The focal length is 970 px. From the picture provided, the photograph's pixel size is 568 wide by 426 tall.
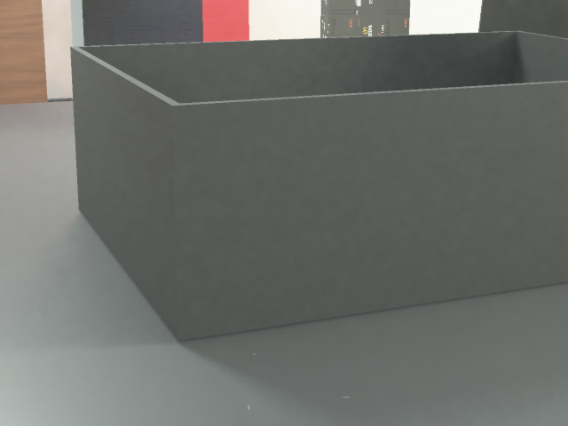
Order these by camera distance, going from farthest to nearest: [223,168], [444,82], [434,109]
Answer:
[444,82] > [434,109] > [223,168]

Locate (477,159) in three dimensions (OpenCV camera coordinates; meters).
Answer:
(0.106, -0.029, 0.533)

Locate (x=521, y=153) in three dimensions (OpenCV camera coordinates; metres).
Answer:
(0.133, -0.033, 0.544)

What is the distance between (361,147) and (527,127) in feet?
0.338

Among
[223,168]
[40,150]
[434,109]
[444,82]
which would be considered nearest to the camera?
[223,168]

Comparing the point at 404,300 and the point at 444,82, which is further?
the point at 444,82

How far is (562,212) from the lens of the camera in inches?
22.27

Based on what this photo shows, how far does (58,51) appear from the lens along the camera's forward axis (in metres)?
3.715

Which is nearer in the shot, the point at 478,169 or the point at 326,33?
the point at 478,169

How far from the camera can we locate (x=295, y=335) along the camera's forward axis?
0.505 metres

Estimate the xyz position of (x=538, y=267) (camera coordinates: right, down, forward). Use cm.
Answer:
(14.9, 3.2, 57.0)

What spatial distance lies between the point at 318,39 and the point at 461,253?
27.3 centimetres

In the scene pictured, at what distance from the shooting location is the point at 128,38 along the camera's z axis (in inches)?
82.09

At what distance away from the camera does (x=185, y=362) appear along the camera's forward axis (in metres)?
0.472

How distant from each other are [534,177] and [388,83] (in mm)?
259

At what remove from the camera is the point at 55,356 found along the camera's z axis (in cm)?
47.7

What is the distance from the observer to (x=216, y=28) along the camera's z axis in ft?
9.409

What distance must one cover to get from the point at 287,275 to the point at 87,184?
0.229 meters

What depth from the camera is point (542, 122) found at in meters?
0.544

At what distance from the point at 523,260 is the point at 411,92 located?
0.129 metres

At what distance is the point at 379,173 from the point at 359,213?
2.3cm

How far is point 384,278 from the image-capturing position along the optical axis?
0.530 m
